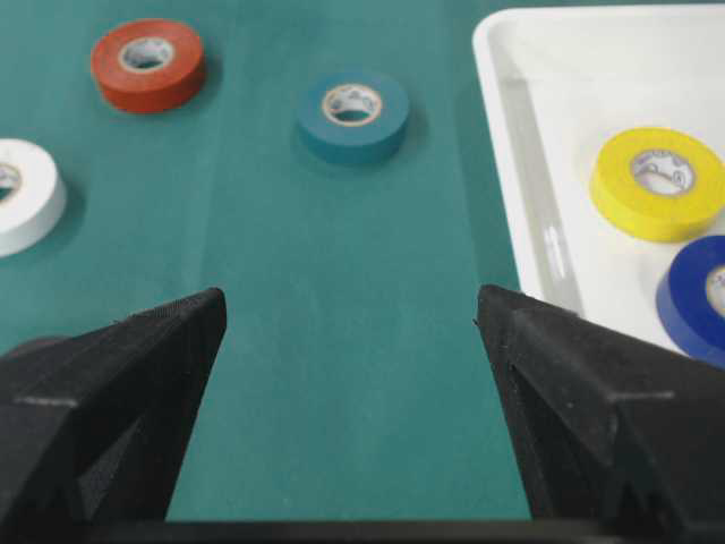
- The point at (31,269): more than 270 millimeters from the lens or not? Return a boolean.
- True
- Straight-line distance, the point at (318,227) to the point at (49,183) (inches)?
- 6 inches.
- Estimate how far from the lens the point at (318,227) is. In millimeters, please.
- 426 millimeters.
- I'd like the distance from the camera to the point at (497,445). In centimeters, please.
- 35 centimeters.
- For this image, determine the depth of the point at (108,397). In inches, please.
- 4 inches.
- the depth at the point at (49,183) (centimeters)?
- 42 centimeters.
